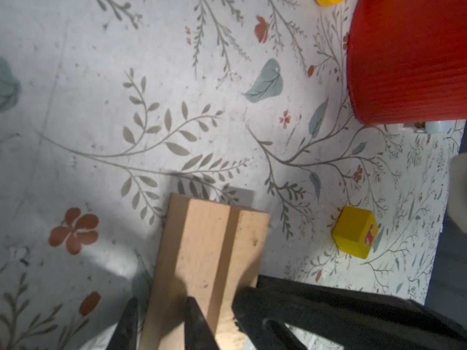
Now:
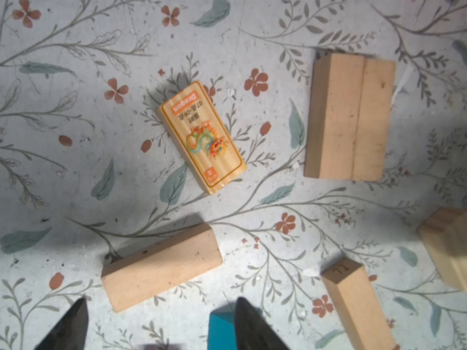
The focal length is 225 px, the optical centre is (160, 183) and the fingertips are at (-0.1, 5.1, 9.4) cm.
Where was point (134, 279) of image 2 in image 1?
out of view
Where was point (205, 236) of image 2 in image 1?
out of view
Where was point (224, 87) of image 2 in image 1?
out of view
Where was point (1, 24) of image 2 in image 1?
out of view
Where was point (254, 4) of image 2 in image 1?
[76, 95]
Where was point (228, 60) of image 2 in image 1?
[13, 195]
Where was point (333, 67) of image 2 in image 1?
[189, 219]
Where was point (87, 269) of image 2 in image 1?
out of view
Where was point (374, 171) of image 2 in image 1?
[234, 345]
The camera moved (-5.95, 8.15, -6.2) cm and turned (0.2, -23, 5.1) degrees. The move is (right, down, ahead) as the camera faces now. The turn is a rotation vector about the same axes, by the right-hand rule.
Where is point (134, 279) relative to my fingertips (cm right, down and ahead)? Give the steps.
Match in image 1: out of view, so can't triangulate
Depth ≈ 14.0 cm
Right of the camera ≈ -1.6 cm
Down from the camera ≈ 5.6 cm
Offset = (right, down, depth) - fingertips = (-1.6, 5.6, 14.0) - (-0.1, 5.1, 9.4) = (-1.5, 0.5, 4.6) cm
Would closing now pinch that exact spot? no
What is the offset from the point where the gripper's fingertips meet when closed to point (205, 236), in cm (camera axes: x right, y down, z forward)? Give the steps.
Match in image 1: out of view, so can't triangulate
Depth ≈ 14.4 cm
Right of the camera ≈ 2.9 cm
Down from the camera ≈ 3.2 cm
Offset = (right, down, depth) - fingertips = (2.9, 3.2, 14.4) - (-0.1, 5.1, 9.4) = (3.0, -1.9, 5.0) cm
Would closing now pinch that exact spot? no
